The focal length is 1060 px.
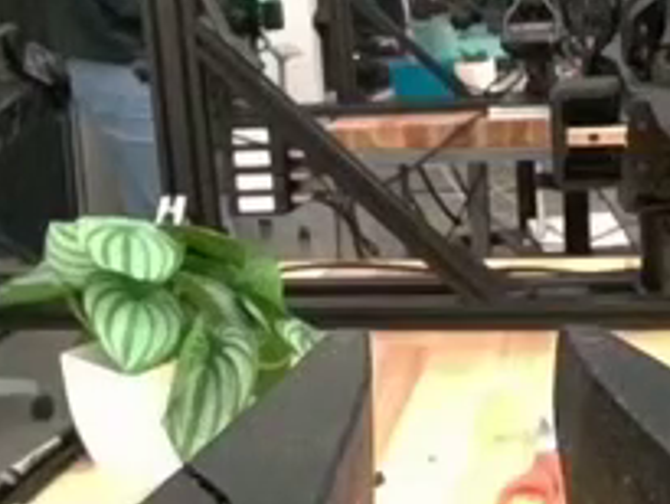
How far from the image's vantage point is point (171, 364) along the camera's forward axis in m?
0.561

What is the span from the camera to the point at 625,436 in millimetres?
84

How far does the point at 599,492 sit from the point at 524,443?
20.44 inches

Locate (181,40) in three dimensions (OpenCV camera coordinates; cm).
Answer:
(-11.1, -15.4, 77.9)

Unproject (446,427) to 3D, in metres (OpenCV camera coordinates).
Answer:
(0.065, 0.101, 0.625)

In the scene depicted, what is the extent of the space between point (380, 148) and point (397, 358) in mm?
1188

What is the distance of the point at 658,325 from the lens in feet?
2.448

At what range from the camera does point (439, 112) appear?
1.921 meters

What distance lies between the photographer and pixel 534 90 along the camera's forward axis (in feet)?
6.543

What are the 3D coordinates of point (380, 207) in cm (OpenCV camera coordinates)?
(3.4, -3.3, 78.7)

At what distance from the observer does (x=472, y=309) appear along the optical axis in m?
0.784

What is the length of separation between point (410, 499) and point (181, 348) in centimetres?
13.9

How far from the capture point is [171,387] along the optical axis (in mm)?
549

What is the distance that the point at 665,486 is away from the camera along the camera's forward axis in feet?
0.252

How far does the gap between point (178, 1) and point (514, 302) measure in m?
0.327

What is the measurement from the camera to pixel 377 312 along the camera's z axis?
31.59 inches
